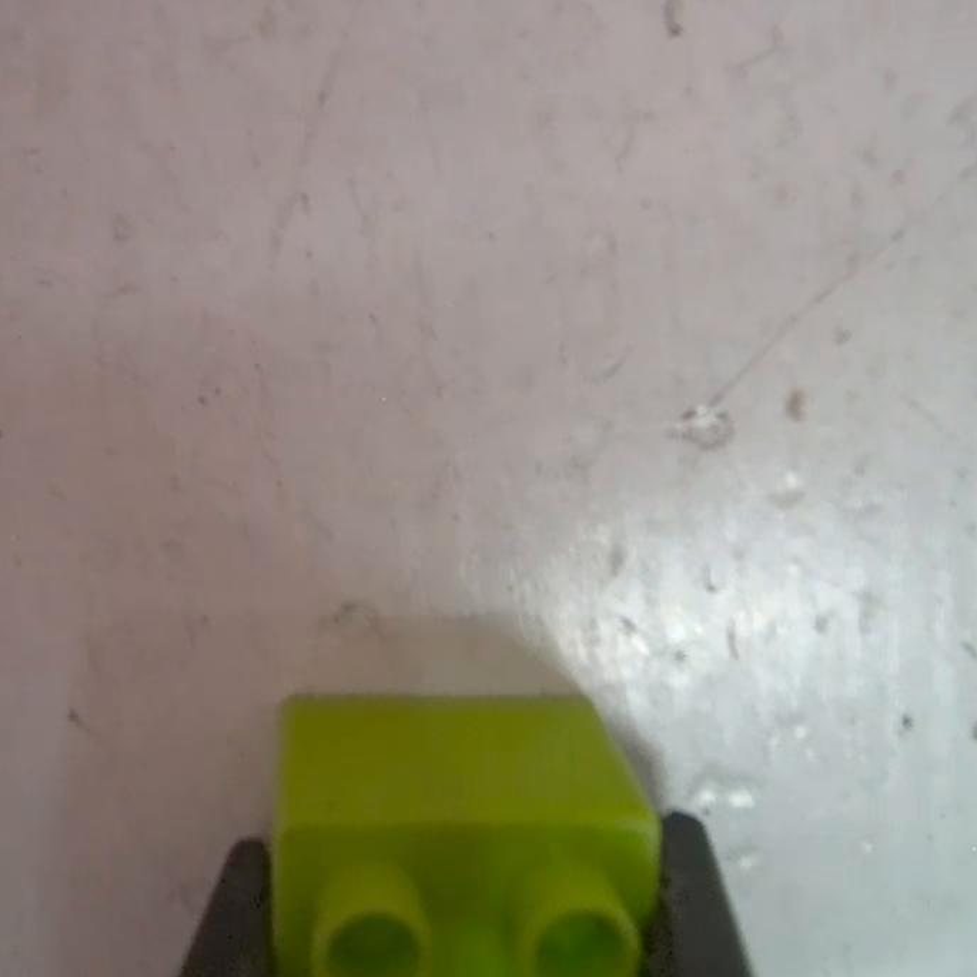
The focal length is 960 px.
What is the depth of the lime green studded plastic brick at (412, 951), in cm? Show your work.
Physical size: about 2.8 cm
Edges: (275, 951), (639, 951)
Apparent size = 639 - 275 = 364 px
Distance = focal length * physical size / apparent size = 960 * 2.8 / 364 = 7.4 cm
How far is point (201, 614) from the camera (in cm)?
9.3
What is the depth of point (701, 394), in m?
0.09
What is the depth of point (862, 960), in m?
0.10
